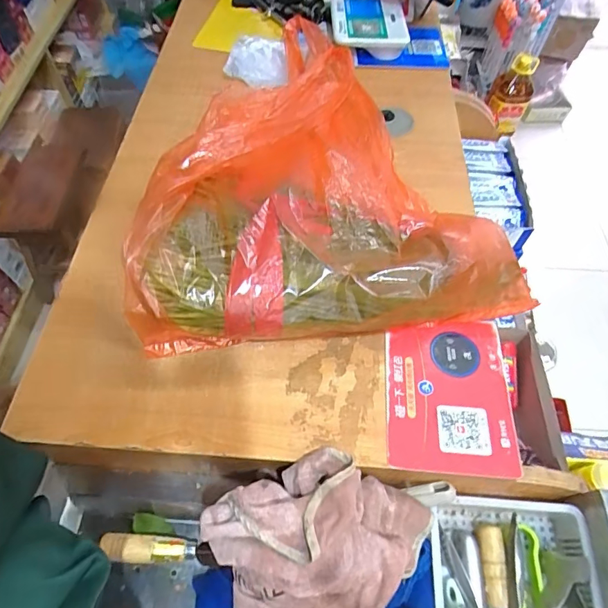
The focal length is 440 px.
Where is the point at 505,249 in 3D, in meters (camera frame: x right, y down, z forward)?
(0.209, -0.056, 0.455)

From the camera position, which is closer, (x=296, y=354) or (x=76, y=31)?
(x=296, y=354)

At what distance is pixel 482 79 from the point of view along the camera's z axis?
2.097m

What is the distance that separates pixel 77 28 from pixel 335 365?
1.963 meters

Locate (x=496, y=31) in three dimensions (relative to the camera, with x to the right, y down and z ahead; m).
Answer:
(0.870, -1.229, 1.981)

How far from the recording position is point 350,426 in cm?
41.3

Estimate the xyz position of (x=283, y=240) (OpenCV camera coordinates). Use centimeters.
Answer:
(-1.9, -5.8, 40.3)

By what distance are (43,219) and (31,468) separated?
123.4 centimetres

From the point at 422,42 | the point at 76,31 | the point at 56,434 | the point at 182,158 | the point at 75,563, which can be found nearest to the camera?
the point at 75,563

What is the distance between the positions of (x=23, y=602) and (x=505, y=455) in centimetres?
38.5

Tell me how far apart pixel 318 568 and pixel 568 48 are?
255.3 centimetres

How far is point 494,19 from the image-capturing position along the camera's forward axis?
1.977 metres

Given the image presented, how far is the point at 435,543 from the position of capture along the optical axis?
0.416 m

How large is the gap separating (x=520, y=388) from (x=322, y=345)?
300 mm

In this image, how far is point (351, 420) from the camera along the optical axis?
417 mm

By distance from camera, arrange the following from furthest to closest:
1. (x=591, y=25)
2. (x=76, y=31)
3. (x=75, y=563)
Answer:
(x=591, y=25)
(x=76, y=31)
(x=75, y=563)

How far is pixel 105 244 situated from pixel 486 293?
17.70 inches

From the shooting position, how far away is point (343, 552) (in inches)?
13.39

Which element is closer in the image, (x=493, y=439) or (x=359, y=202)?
(x=493, y=439)

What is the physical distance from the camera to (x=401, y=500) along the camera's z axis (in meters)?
0.413

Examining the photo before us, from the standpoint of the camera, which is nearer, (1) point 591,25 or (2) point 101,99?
(2) point 101,99

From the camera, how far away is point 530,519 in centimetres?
46.7

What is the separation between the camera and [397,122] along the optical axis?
65.9cm
